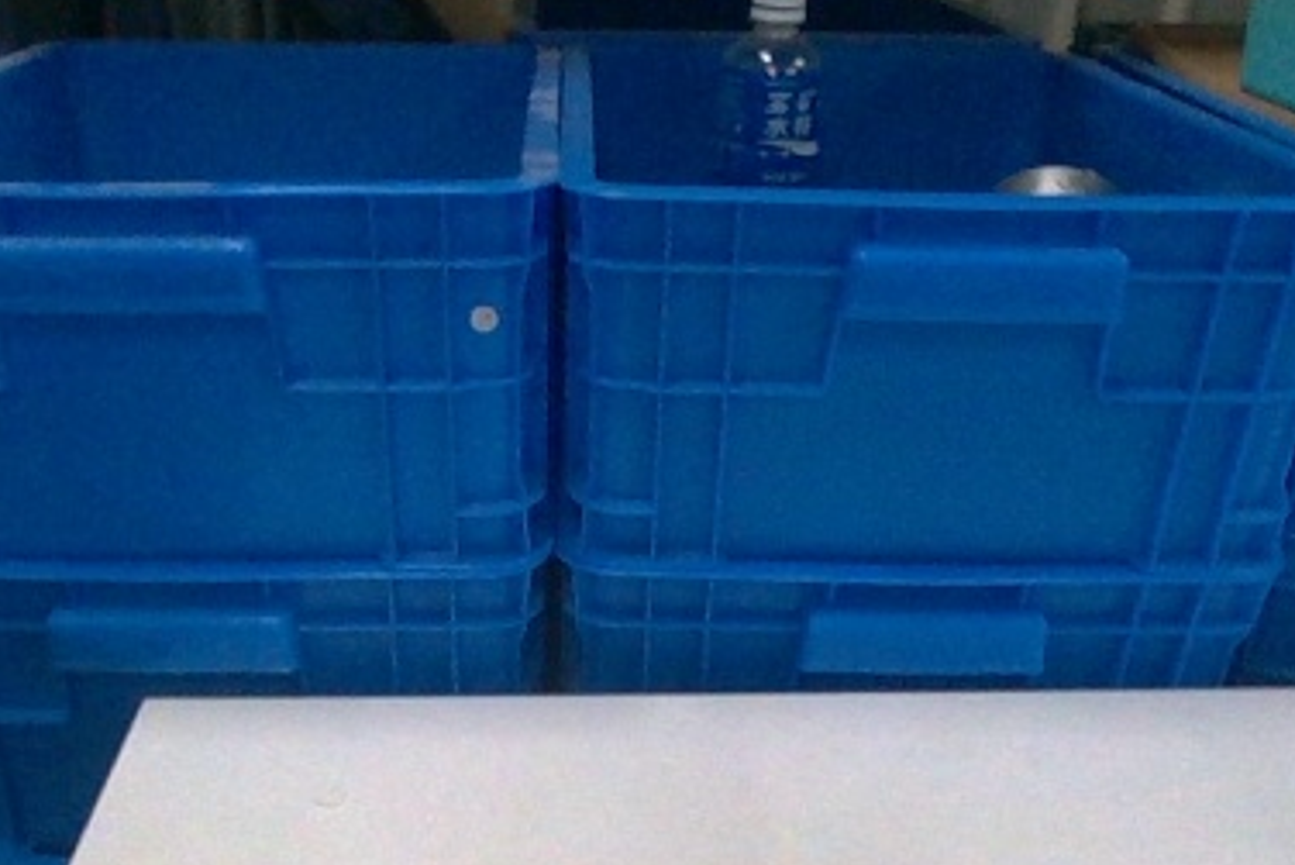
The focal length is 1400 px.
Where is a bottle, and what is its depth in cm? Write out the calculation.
Position in the image: (766, 94)
Edges: (721, 79), (817, 79)
Span in pixels = 817 - 721 = 96 px
True span ≈ 5.5 cm
Distance = focal length · true span / span in pixels = 1400 · 5.5 / 96 = 80.2 cm
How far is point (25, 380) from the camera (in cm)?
53.2
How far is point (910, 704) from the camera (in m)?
0.59
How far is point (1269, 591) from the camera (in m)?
0.60
